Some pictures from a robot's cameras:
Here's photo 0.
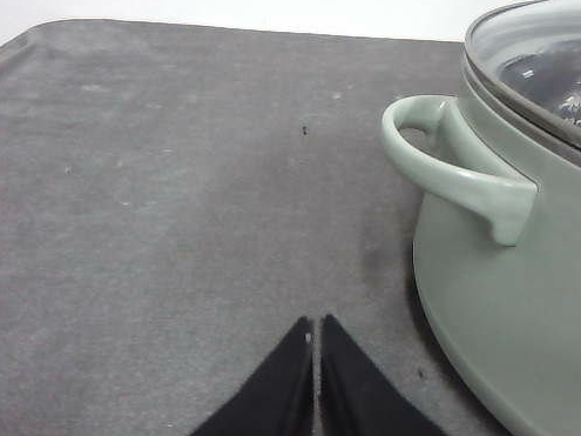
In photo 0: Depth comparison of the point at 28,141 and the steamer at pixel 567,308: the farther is the point at 28,141.
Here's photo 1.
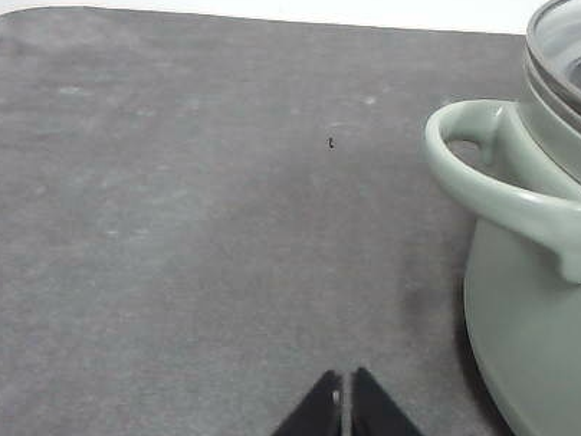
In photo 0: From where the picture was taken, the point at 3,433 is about 24 cm away.
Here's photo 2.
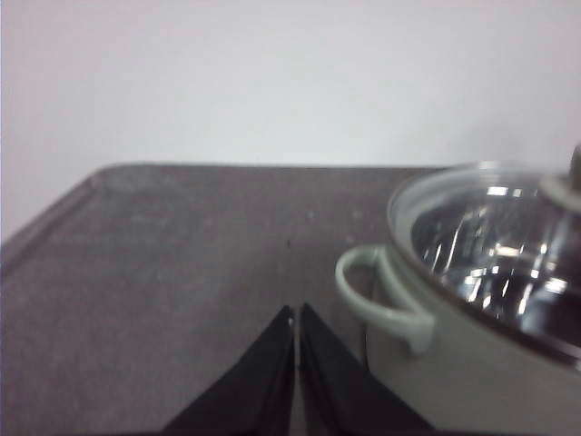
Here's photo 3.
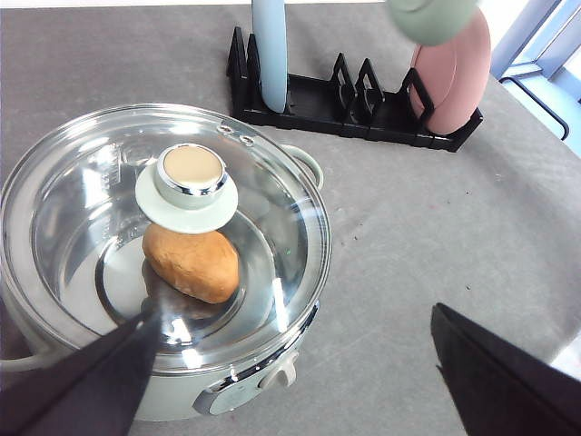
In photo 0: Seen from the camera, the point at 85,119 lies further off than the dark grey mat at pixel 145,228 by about 13 cm.
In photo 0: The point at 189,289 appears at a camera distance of 31 cm.
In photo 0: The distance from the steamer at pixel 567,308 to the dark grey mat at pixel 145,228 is 27 cm.
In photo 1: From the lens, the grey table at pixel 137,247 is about 37 cm away.
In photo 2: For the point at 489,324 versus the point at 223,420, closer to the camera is the point at 223,420.
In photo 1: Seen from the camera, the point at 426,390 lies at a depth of 28 cm.
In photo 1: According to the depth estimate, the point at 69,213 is 40 cm from the camera.
